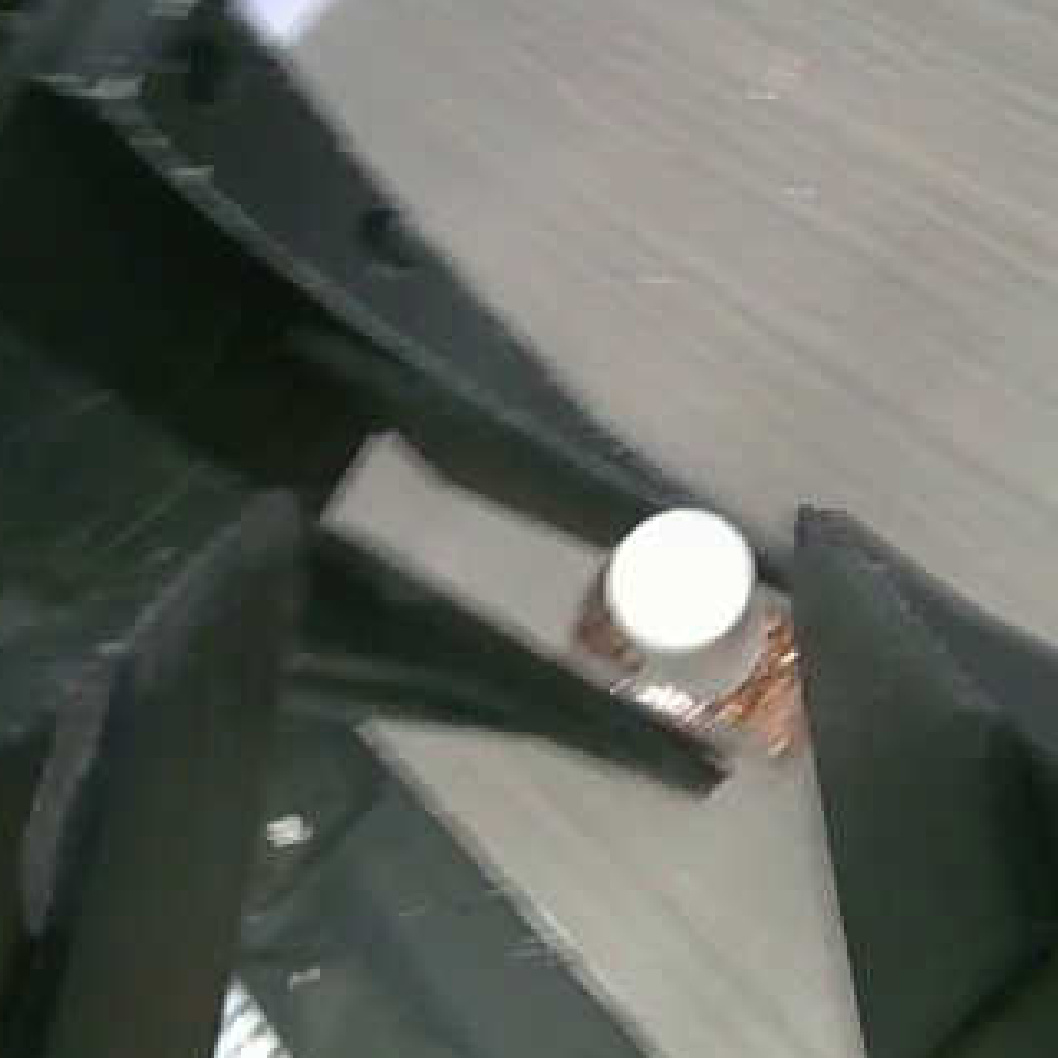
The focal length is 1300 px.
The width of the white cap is 0.016 m.
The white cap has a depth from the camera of 0.141 m.
